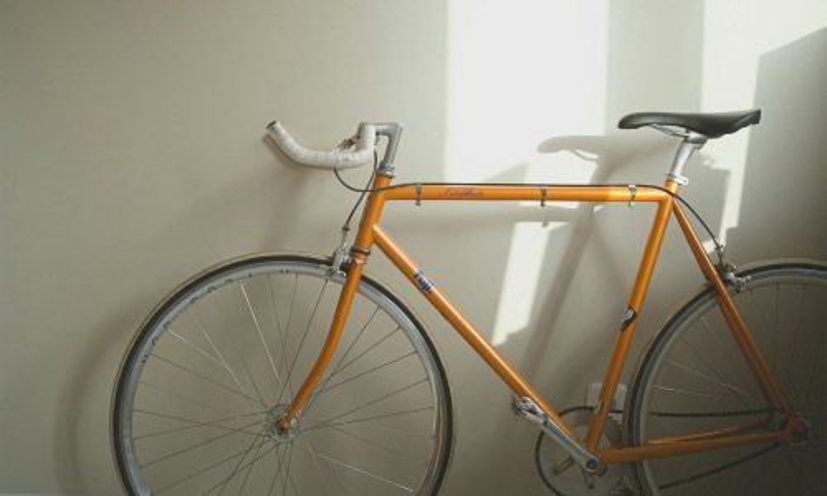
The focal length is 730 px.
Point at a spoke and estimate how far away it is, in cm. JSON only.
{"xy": [368, 419], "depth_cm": 160.9}
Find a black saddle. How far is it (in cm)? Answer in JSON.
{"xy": [695, 121], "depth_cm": 136.8}
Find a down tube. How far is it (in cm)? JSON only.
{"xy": [465, 326], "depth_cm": 137.1}
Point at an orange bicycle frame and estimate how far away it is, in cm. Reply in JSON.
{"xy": [629, 324], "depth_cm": 140.2}
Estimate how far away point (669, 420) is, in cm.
160.6
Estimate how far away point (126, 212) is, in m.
1.55
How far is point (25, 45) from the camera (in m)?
1.52
